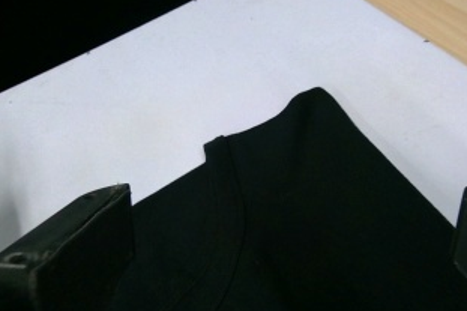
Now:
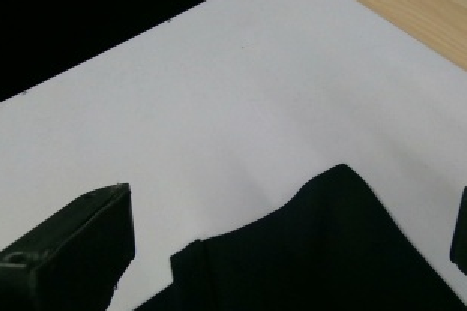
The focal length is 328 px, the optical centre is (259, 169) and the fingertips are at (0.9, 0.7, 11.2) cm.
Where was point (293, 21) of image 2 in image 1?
out of view
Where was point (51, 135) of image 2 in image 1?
[112, 80]
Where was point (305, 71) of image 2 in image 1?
[298, 33]
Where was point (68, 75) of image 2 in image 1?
[119, 40]
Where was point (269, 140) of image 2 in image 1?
[270, 78]
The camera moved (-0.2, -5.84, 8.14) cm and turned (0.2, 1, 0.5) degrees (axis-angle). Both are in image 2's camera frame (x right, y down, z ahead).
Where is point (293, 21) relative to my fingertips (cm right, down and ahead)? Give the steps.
Match in image 1: out of view, so can't triangulate
Depth by eye ≈ 24.3 cm
Right of the camera = (x − centre x) × depth ÷ focal length = (293 − 259) × 24.3 ÷ 328 = 2.5 cm
Down from the camera = (y − centre y) × depth ÷ focal length = (21 − 169) × 24.3 ÷ 328 = -11.0 cm
From the fingertips = (right, down, depth) − fingertips = (2.5, -11.0, 24.3) − (0.9, 0.7, 11.2) = (1.6, -11.7, 13.1) cm
Would the fingertips close on that exact spot? no
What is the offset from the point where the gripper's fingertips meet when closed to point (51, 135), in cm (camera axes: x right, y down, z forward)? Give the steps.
Match in image 1: (112, 80)
Lens distortion: small
Corrected for the turn = (112, 80) rotated by (-0.2, -1, -0.5) degrees = (104, 82)
Disparity in x = 104 − 51 = 53 px
Pixels from centre = 104 − 259 = -155 px
Depth = (focal length × move right − pixels from centre × move ahead) ÷ disparity = (328 × (-0.2) − (-155) × 8.14) ÷ 53 = (-65.6 − (-1261.7)) ÷ 53 = 1196.1 ÷ 53 = 22.6 cm
Right of the camera = (x − centre x) × depth ÷ focal length = (51 − 259) × 22.6 ÷ 328 = -14.3 cm
Down from the camera = (y − centre y) × depth ÷ focal length = (135 − 169) × 22.6 ÷ 328 = -2.3 cm
From the fingertips = (right, down, depth) − fingertips = (-14.3, -2.3, 22.6) − (0.9, 0.7, 11.2) = (-15.2, -3.0, 11.4) cm
Would the fingertips close on that exact spot? no
